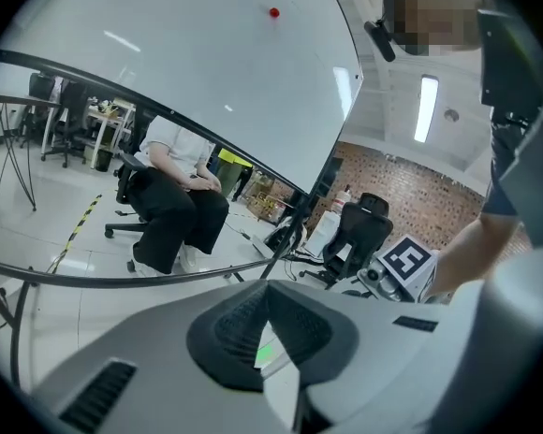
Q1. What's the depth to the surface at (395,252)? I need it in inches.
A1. I'd estimate 6.8 inches.

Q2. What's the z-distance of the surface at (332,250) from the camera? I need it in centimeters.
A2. I'd estimate 158.7 centimeters.

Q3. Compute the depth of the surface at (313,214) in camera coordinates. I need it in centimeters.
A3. About 371.7 centimeters from the camera.

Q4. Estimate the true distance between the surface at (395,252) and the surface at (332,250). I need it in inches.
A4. The distance is about 61.0 inches.

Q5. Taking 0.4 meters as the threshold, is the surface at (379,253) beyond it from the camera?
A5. No

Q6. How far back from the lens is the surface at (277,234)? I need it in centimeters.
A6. About 219.1 centimeters from the camera.

